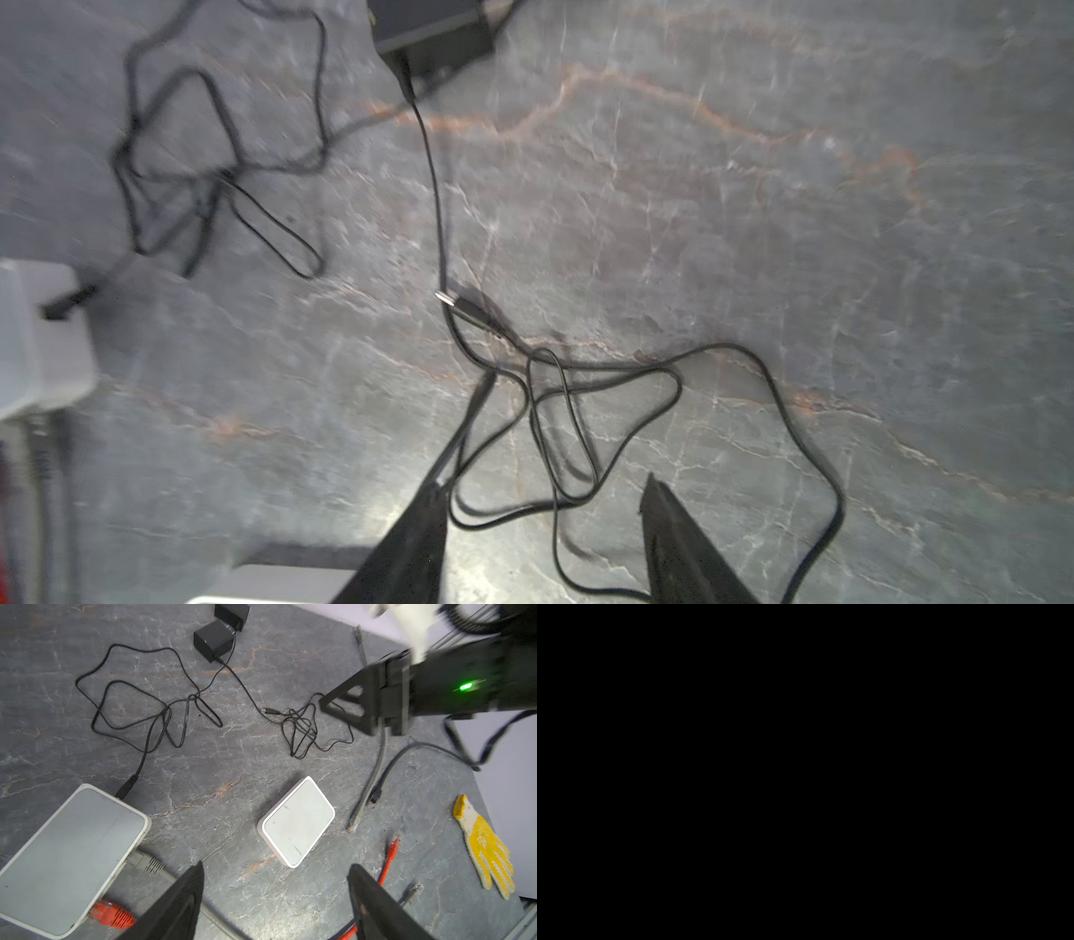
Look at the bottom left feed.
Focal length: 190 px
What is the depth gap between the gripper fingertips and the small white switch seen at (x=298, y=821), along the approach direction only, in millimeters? 139 mm.
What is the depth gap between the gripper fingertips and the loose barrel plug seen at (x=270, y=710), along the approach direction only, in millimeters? 257 mm.
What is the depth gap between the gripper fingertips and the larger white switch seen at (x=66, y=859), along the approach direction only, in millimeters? 56 mm.
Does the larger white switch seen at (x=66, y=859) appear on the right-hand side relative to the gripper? No.
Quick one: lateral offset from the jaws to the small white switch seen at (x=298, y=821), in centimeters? 3.9 cm right.
